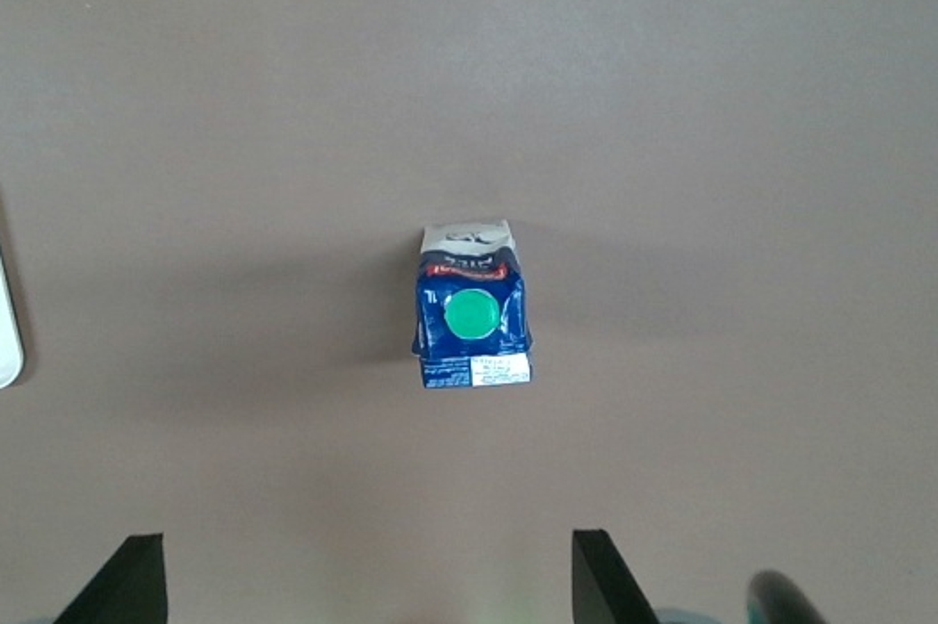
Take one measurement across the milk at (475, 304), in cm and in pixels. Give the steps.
Actual size ≈ 7.1 cm
Endpoints: (415, 307), (524, 302)
Size in the image = √((524 − 415)² + (307 − 302)²) = 109 px
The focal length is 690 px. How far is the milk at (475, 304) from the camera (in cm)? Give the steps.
Distance from the camera = focal length × actual size ÷ size in the image = 690 × 7.1 ÷ 109 = 44.9 cm
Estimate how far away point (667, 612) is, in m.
0.716
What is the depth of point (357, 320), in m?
0.657
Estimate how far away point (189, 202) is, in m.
0.638
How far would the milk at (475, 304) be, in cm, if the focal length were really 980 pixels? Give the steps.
Distance from the camera = focal length × actual size ÷ size in the image = 980 × 7.1 ÷ 109 = 63.8 cm
